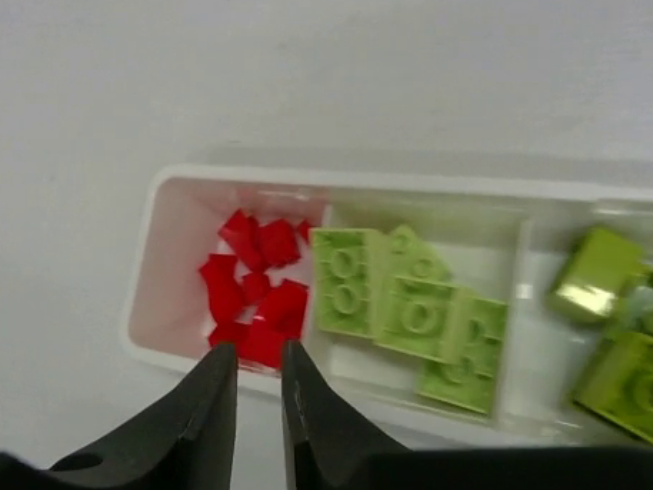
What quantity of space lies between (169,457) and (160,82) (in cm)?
34.5

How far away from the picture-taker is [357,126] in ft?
1.036

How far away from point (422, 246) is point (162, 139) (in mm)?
195

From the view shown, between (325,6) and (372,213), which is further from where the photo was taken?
(325,6)

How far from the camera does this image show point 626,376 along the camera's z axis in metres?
0.200

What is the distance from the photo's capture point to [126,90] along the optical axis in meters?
0.385

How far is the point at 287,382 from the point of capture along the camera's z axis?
110mm

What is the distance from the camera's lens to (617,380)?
0.199 m

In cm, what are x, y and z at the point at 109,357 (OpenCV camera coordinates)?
(-13.7, 7.1, 34.3)

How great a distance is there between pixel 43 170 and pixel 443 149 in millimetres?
285

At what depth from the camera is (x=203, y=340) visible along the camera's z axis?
0.317 meters

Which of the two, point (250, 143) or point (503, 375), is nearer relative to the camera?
point (503, 375)

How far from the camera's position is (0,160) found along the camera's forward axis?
420 mm

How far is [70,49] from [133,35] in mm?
60

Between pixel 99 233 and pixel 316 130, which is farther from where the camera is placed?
pixel 99 233

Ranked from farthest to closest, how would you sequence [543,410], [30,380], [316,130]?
[30,380]
[316,130]
[543,410]

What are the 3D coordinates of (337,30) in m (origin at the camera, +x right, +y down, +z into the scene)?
(0.006, -0.123, 0.334)

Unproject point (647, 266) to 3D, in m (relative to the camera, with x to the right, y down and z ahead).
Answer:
(0.123, 0.009, 0.226)

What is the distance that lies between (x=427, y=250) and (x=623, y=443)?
10.9 cm

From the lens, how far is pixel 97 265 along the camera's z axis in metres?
0.361

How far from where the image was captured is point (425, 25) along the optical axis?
1.033ft

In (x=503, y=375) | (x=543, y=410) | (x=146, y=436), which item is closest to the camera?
(x=146, y=436)

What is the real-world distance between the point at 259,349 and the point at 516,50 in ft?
0.637
